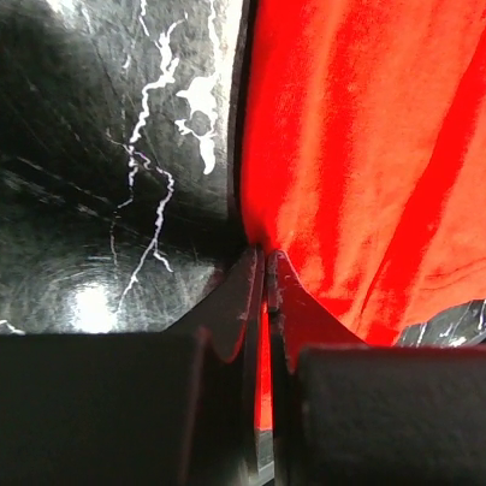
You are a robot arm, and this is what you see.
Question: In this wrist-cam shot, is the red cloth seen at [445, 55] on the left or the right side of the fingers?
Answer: Right

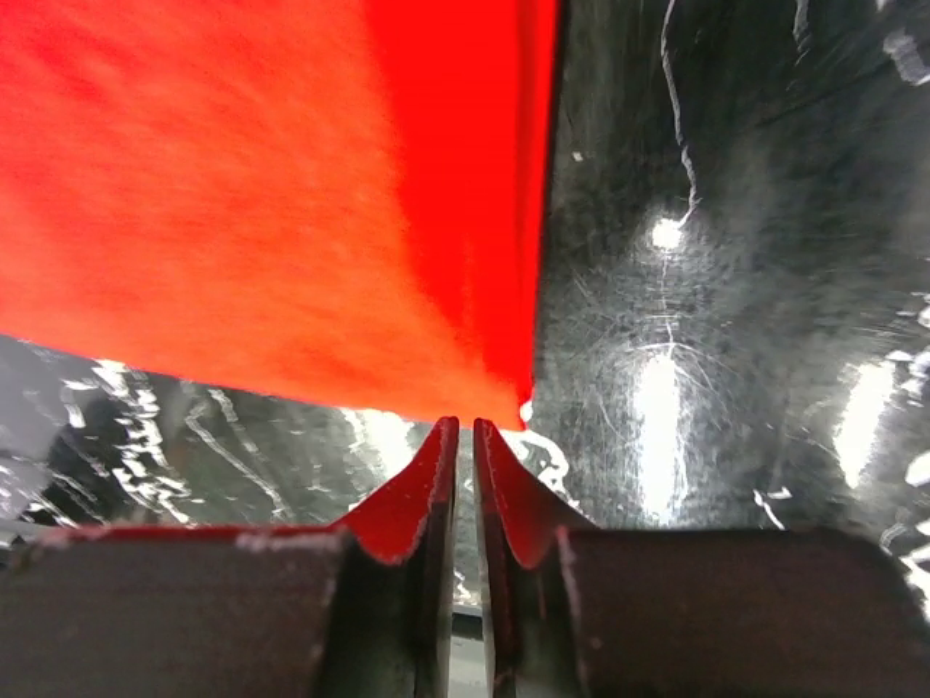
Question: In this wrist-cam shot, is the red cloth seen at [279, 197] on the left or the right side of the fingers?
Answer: Left

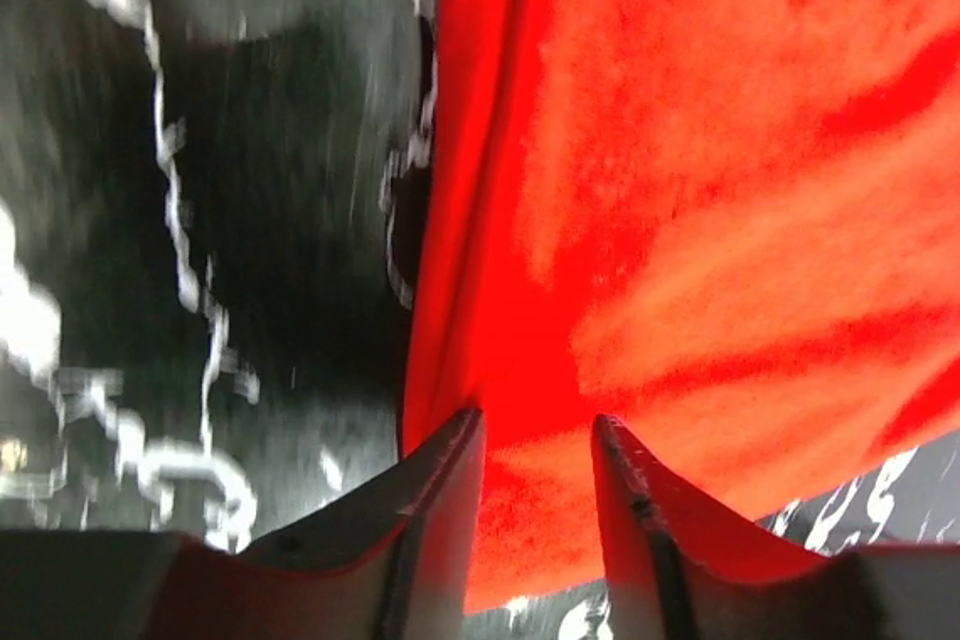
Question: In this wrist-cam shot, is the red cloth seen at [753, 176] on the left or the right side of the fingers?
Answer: Right

